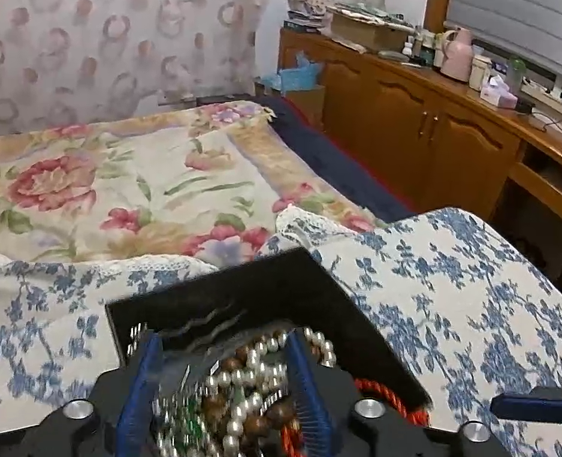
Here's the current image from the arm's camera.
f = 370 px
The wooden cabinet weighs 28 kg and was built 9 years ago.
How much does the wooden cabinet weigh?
The wooden cabinet weighs 28 kg.
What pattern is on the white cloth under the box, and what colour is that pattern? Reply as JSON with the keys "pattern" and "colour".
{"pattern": "floral", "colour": "blue"}
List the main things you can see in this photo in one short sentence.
There is a black box of beads, flowered cloths, a patterned curtain, a wooden cabinet with items on top, and parts of a gripper.
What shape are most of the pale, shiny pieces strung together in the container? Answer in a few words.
Small and round
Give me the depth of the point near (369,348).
It's roughly 19.5 cm from the lens.
